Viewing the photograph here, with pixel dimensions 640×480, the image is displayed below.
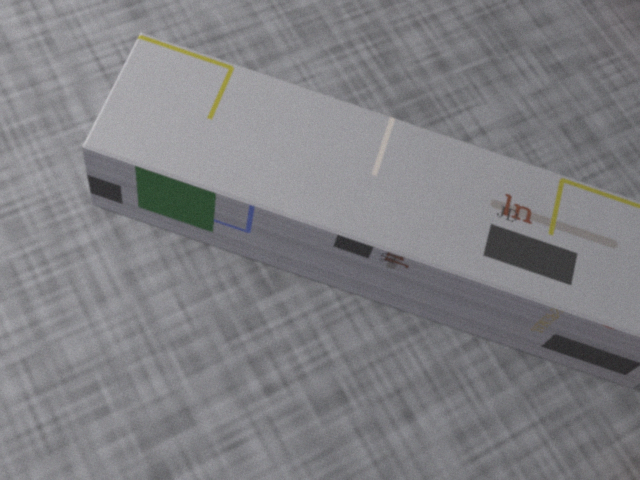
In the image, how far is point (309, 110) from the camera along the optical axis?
0.280m

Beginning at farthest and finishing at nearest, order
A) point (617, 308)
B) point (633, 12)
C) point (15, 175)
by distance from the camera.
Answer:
point (633, 12) > point (15, 175) > point (617, 308)

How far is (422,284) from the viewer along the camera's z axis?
27.6 cm

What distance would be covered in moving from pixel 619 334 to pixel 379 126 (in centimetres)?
9.4

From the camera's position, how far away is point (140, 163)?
0.868ft

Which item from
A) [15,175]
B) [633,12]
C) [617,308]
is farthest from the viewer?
[633,12]

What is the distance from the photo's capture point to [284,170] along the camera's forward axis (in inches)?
10.64

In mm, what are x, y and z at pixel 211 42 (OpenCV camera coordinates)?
(-40, -72, 332)

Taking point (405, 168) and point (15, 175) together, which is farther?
point (15, 175)

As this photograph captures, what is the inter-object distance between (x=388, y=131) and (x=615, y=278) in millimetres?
81

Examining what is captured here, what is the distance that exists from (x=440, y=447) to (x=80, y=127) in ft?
0.521

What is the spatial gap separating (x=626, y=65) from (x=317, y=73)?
122 mm

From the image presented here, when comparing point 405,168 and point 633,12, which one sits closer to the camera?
point 405,168

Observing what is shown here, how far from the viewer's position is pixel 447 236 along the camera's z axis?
26.8 cm

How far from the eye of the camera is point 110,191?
28.5cm

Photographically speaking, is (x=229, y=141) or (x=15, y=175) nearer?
(x=229, y=141)

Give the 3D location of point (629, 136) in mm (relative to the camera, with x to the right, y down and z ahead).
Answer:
(115, -39, 340)

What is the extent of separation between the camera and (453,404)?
28.6 cm

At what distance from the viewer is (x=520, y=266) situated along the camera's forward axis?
0.877 ft

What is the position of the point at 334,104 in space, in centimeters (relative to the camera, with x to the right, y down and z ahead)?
(0.4, -4.2, 28.3)

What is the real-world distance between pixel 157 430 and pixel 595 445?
0.446 feet

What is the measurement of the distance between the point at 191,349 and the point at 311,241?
5.1 cm

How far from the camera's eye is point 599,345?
0.906 feet
